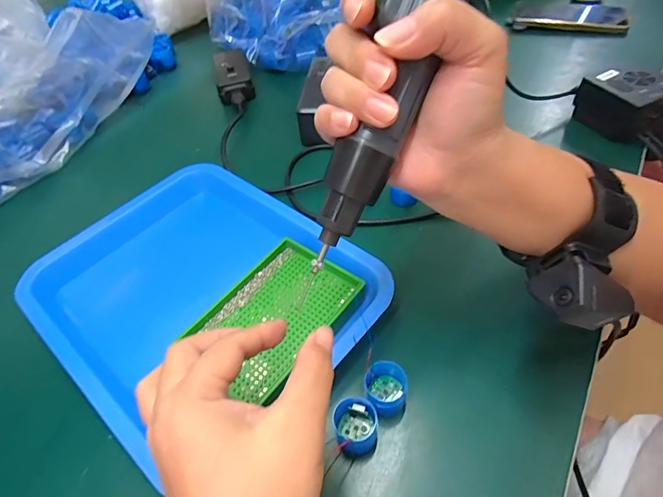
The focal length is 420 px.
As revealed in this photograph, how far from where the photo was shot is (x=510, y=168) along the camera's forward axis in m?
0.225

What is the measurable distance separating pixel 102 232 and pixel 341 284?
0.246m

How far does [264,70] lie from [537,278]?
0.563m

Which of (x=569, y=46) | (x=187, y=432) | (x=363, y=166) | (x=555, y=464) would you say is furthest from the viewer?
(x=569, y=46)

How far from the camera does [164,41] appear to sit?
70.3 cm

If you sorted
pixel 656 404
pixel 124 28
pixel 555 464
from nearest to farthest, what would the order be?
pixel 555 464
pixel 656 404
pixel 124 28

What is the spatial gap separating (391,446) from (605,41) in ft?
2.230

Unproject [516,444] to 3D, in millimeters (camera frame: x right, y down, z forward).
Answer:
(147, 156, 335)

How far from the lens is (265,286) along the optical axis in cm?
36.4

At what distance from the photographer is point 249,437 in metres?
0.172

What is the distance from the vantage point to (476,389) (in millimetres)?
349

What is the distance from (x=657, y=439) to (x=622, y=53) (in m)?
0.546

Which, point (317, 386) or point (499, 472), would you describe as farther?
point (499, 472)

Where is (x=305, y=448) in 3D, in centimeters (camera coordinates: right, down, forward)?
(-1.1, 8.2, 17.1)

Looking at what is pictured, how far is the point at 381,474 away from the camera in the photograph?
10.91 inches

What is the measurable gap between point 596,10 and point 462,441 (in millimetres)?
718

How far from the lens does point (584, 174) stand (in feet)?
0.807

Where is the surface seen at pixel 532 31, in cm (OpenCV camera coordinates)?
(32.2, -34.7, 67.2)

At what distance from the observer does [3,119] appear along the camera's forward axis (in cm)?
51.2

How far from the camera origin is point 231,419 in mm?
177

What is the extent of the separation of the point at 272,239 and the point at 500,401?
252 mm

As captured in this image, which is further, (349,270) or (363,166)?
(349,270)
